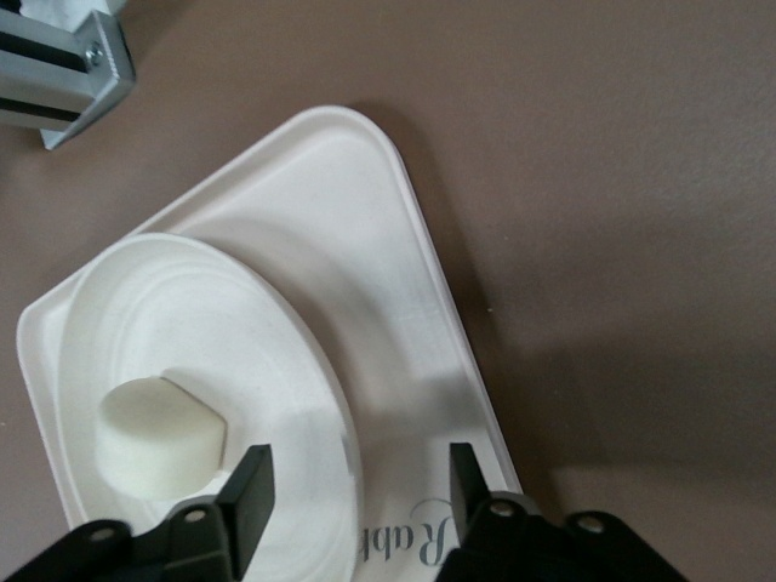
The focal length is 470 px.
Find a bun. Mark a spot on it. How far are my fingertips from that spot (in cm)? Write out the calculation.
Where the fingertips would meet: at (360, 463), depth ≈ 16.4 cm
Bun: at (157, 437), depth ≈ 20.2 cm
Forward = object depth − fingertip depth = 20.2 − 16.4 = 3.8 cm
Right of the fingertips ≈ -9.1 cm
Down from the fingertips ≈ 0.3 cm
Straight-line distance = √(forward² + right² + down²) = √(3.8² + (-9.1)² + 0.3²) = 9.9 cm
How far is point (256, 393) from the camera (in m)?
0.213
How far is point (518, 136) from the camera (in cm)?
15.1
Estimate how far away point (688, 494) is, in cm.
14.0
